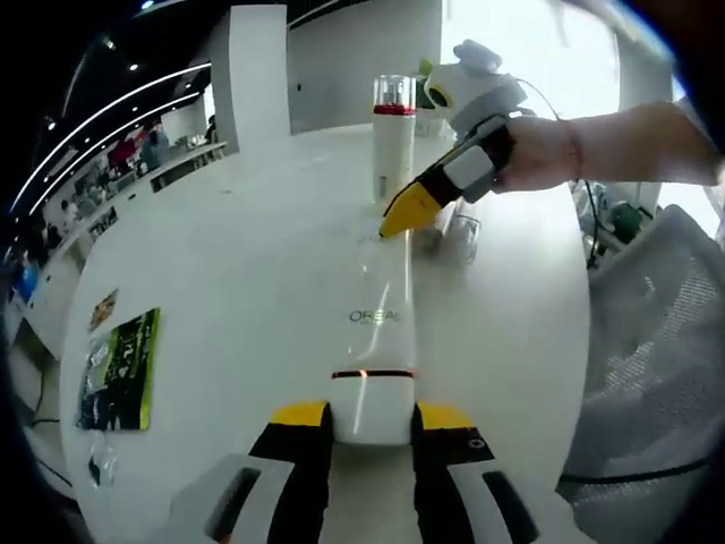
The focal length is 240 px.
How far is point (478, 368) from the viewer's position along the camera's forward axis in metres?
0.136

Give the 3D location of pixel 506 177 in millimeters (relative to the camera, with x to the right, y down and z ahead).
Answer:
(105, -93, 151)

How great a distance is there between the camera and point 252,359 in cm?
13.9

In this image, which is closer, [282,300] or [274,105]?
[282,300]

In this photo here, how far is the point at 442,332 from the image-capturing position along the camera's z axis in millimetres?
156

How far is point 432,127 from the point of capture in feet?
2.583

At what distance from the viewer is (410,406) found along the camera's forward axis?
96mm

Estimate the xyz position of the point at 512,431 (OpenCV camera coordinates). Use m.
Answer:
(0.080, 0.078, 0.105)

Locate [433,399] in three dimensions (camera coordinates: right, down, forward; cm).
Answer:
(3.4, 5.8, 12.3)

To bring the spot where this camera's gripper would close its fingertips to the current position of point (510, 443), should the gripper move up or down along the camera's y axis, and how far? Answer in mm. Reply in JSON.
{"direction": "down", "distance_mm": 33}

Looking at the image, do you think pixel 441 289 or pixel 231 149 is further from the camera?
pixel 231 149

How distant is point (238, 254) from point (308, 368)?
160 mm

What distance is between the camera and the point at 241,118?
169.4 centimetres

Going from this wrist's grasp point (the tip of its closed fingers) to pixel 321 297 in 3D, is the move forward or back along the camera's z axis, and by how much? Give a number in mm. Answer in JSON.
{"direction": "forward", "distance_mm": 54}

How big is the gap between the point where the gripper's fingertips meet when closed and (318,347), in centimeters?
4.4

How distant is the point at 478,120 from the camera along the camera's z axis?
0.454 feet

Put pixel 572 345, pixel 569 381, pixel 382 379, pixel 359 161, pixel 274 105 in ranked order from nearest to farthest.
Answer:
pixel 382 379 < pixel 569 381 < pixel 572 345 < pixel 359 161 < pixel 274 105

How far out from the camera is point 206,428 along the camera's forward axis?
102mm

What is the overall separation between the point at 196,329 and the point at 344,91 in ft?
10.092

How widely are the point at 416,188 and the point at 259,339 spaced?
150 mm

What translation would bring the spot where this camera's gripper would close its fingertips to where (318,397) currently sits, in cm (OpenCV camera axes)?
(-2.8, 0.7, 0.0)

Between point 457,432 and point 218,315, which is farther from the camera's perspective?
point 218,315

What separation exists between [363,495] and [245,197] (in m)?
0.419

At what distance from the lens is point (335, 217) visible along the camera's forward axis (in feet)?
0.877

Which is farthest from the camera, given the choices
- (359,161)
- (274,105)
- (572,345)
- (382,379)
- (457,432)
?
(274,105)

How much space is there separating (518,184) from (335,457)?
0.736 ft

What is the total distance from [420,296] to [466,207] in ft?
0.396
